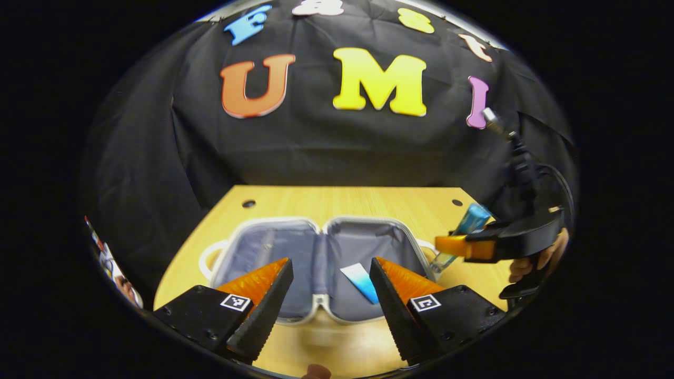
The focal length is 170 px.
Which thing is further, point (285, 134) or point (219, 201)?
point (219, 201)

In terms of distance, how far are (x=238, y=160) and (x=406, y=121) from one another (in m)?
0.651

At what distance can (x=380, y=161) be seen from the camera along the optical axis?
0.589 m

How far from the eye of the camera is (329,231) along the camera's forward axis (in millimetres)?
375

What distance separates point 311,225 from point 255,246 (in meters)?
0.144

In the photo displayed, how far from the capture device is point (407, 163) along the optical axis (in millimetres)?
593

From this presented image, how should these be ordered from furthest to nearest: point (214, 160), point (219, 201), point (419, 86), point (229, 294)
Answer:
point (219, 201)
point (214, 160)
point (419, 86)
point (229, 294)

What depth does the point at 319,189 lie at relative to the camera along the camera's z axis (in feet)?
2.105

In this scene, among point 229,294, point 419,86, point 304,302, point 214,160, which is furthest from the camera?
point 214,160

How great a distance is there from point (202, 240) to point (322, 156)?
504 mm

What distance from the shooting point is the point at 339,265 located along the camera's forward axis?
0.317m

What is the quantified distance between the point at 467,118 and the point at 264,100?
79.5 centimetres

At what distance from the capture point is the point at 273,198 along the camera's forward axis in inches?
22.60

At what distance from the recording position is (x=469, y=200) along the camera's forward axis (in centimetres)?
58.6

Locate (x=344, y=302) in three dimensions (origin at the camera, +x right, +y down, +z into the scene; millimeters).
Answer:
(14, 231, 241)

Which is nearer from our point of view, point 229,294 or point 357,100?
point 229,294

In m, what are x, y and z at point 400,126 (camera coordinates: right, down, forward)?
(0.224, -0.260, 0.513)

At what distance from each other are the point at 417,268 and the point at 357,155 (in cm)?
45.0

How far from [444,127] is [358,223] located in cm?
53.6

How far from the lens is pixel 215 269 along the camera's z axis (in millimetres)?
215

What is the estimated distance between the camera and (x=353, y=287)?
0.272m

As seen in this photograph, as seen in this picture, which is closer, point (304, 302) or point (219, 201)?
point (304, 302)

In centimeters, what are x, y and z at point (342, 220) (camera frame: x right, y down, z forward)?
(1.4, 7.7, 38.6)
